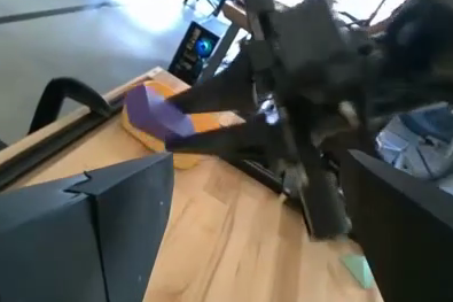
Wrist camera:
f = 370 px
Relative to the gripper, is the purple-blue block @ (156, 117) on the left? yes
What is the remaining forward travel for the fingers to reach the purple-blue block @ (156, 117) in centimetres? 13.0 centimeters
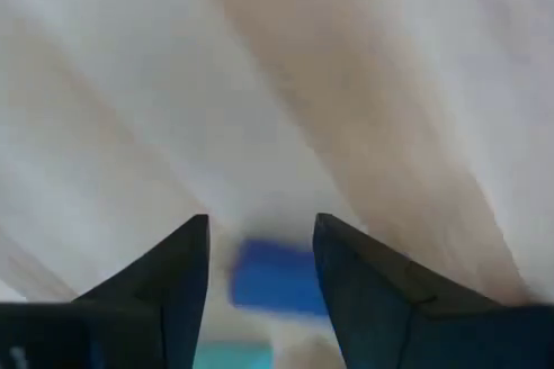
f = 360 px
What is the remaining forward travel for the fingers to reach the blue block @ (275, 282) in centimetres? 3.2 centimeters
